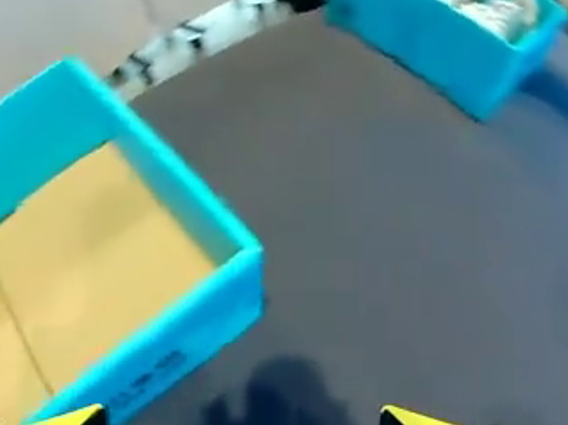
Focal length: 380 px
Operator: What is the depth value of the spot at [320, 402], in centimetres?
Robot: 30.5 centimetres
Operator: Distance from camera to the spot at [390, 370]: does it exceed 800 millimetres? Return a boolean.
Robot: false
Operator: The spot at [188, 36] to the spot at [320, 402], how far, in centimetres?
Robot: 180.8 centimetres
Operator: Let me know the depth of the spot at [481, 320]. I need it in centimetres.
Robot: 35.0 centimetres
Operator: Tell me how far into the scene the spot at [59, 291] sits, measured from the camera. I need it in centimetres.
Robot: 33.5 centimetres
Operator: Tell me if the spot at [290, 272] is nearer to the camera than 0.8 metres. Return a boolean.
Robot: true
